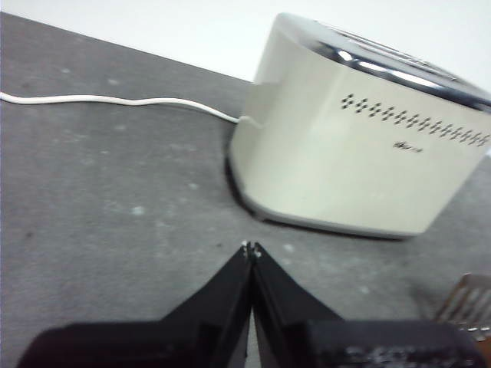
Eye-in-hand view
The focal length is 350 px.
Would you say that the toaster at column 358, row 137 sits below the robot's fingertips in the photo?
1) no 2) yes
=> 1
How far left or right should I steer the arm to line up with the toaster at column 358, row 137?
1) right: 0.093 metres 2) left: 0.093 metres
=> 1
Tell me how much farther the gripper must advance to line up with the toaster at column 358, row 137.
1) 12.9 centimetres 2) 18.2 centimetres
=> 2
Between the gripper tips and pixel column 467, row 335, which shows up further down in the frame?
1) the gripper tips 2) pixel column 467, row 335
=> 2
